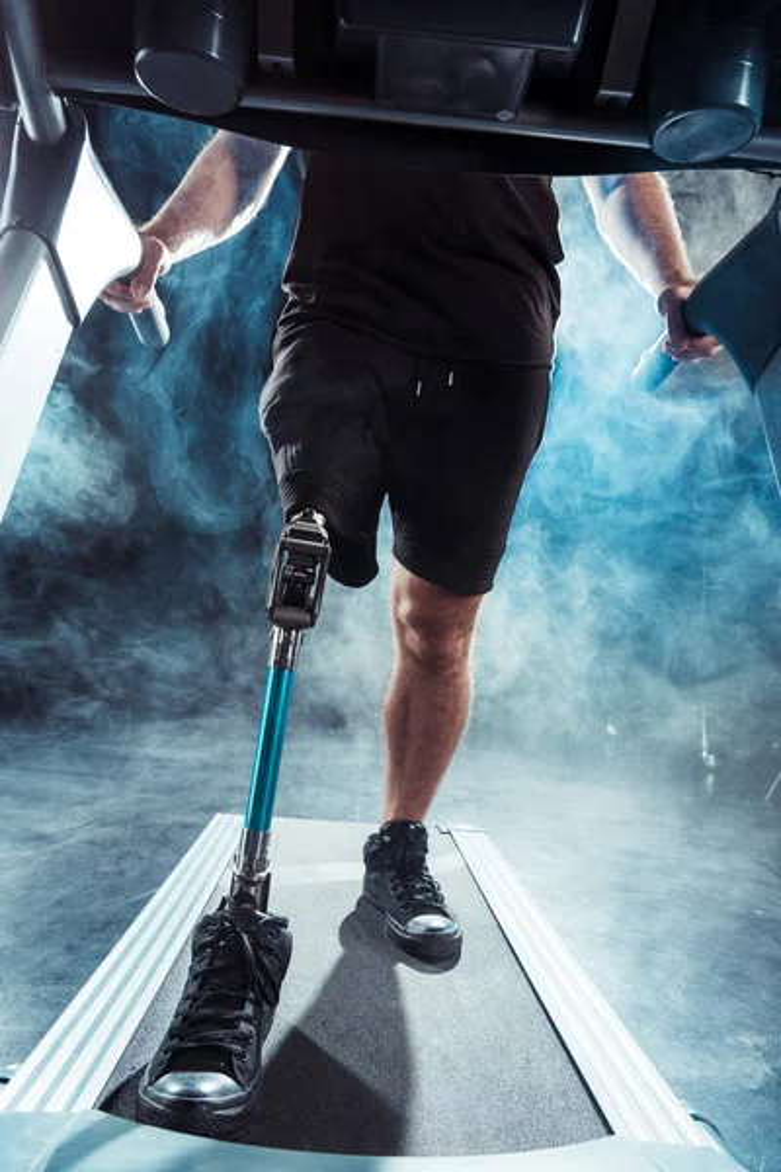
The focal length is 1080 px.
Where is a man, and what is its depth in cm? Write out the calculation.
Position in the image: (411, 438)
Edge pixels: (239, 1126), (450, 180)
Size in pixels = sqrt((450 - 239)**2 + (1126 - 180)**2) = 969 px
Actual size ~ 123.0 cm
Depth = focal length * actual size / size in pixels = 1080 * 123.0 / 969 = 137.1 cm
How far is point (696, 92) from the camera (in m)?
0.77
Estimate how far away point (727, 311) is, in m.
1.04
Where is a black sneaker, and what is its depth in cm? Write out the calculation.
Position in the image: (219, 1026)
Edge pixels: (184, 1130), (256, 911)
Size in pixels = sqrt((256 - 184)**2 + (1130 - 911)**2) = 231 px
Actual size ~ 21.4 cm
Depth = focal length * actual size / size in pixels = 1080 * 21.4 / 231 = 100.1 cm
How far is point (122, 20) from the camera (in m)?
0.81
